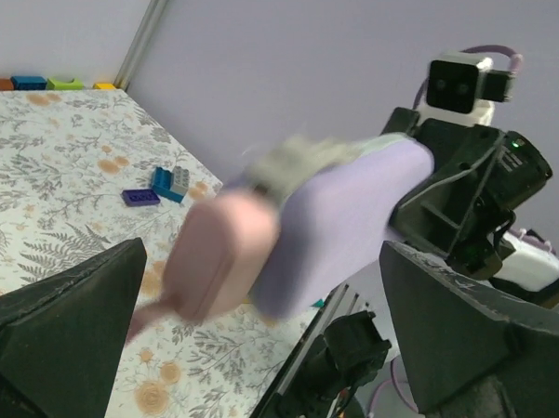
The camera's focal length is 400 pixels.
At what distance from the camera does the point seen at (219, 251) appear (cm)? Number only. Answer: 13.3
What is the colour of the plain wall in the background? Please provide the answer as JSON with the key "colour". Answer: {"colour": "grey"}
In order to align with the point seen at (219, 251), should the arm translate left or right? Answer: left
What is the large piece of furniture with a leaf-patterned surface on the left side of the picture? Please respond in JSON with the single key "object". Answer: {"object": "table"}
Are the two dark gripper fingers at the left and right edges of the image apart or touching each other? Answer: Apart
